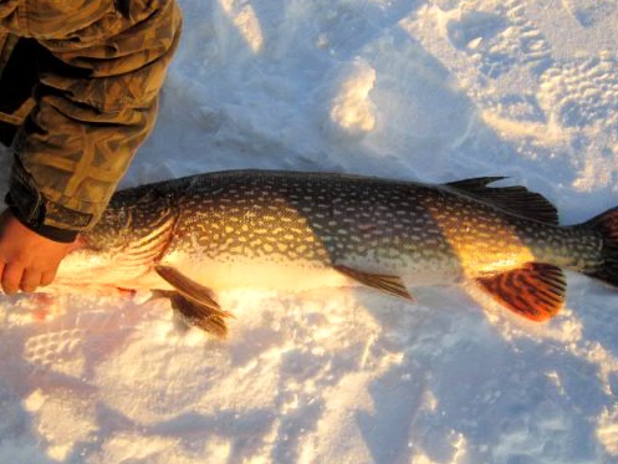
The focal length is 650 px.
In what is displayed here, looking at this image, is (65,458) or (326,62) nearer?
(65,458)

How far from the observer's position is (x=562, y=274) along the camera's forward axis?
2884 millimetres

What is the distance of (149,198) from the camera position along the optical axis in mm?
2668

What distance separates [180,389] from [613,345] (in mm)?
1799

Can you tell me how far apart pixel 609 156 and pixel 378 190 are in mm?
1303

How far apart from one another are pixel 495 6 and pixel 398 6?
560 millimetres

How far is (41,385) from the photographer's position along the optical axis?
2524 millimetres

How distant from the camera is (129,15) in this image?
1708mm

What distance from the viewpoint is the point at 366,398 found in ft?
8.54

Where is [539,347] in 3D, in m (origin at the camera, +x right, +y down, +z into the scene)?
(0.96, 0.48, 2.75)

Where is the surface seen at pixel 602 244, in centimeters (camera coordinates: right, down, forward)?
(130, 5, 290)

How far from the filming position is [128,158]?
78.3 inches

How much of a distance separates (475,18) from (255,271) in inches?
78.5

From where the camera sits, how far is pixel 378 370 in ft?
8.73

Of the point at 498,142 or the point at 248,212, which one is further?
the point at 498,142

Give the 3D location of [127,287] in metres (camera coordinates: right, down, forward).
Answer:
(-0.76, 0.23, 2.72)

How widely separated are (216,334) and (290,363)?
32cm

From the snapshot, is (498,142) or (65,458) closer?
(65,458)

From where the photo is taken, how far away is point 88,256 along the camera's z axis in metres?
2.53

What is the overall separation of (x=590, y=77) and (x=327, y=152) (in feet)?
4.93

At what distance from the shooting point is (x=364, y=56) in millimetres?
3401
